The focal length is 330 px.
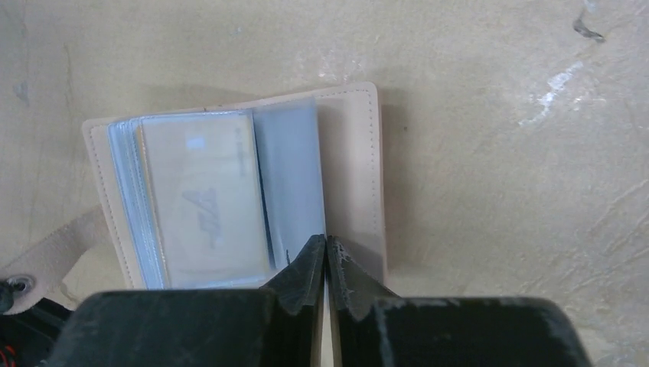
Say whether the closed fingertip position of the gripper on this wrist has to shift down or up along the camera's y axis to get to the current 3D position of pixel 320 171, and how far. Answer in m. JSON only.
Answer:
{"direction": "up", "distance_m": 0.033}

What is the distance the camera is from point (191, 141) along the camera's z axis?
0.161 metres

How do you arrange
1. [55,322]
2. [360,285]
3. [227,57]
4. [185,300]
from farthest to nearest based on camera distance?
[55,322]
[227,57]
[360,285]
[185,300]

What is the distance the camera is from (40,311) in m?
0.295

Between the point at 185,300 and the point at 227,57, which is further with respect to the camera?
the point at 227,57

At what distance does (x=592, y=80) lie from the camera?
12.8 centimetres

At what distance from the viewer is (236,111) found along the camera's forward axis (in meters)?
0.161

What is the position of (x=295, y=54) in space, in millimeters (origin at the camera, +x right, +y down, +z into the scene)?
(-17, -67, 165)

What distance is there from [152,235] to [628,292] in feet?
0.730

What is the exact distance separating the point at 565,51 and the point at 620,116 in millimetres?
33

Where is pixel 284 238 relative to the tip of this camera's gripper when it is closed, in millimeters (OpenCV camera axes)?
(-22, 0, 21)

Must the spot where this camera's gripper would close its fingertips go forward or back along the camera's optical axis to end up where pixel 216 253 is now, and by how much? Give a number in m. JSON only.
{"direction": "forward", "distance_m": 0.026}

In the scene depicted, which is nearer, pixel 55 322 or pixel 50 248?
pixel 50 248

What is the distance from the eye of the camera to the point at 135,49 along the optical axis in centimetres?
19.7

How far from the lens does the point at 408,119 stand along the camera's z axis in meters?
0.154

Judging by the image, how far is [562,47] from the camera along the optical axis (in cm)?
12.8

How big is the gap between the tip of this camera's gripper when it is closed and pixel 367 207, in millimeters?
25

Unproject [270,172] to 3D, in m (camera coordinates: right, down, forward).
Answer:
(-0.030, -0.008, 0.163)

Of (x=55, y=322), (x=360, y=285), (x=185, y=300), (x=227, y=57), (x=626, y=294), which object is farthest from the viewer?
(x=55, y=322)

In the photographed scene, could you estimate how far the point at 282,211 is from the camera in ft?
0.542

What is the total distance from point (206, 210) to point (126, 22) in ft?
0.417

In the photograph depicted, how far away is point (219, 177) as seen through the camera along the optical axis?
0.165m

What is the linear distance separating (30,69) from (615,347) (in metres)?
0.383

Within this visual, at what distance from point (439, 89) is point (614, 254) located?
102mm

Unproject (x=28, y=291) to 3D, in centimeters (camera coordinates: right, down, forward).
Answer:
(-13.1, 4.5, 14.2)

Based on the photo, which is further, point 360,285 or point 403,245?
point 403,245

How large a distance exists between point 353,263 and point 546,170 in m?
0.096
